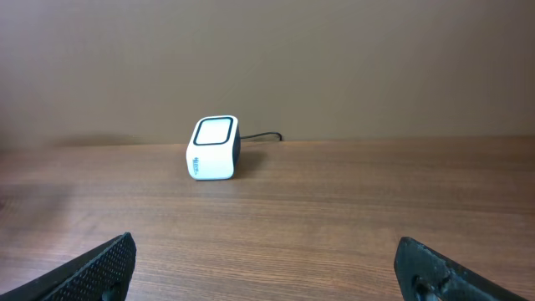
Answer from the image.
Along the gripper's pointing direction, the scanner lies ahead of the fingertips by fifteen inches.
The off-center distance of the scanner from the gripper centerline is four inches left.
